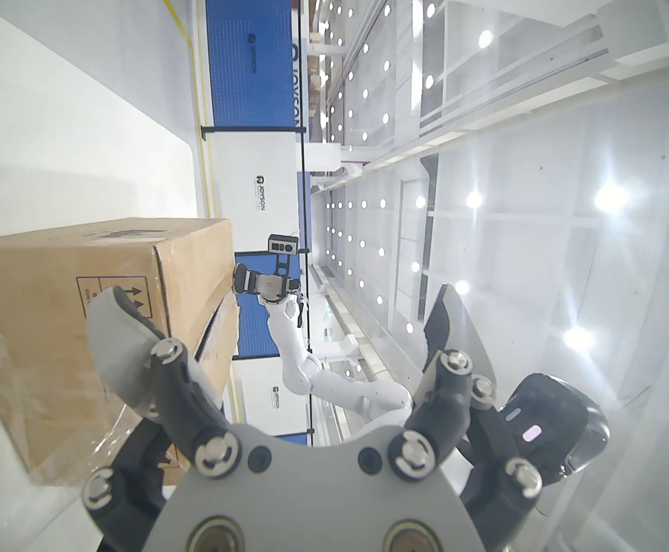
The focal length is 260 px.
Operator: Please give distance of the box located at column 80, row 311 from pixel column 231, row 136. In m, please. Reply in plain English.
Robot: My estimate is 3.14 metres.
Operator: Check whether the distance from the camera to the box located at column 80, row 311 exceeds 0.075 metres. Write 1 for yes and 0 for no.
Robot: 1
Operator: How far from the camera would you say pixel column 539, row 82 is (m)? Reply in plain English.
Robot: That's 3.33 metres.
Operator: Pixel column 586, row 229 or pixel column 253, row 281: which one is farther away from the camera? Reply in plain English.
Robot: Pixel column 586, row 229.
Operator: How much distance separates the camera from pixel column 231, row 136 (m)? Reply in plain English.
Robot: Close to 2.72 metres.
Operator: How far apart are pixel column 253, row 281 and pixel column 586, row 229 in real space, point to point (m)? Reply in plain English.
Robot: That's roughly 4.78 metres.
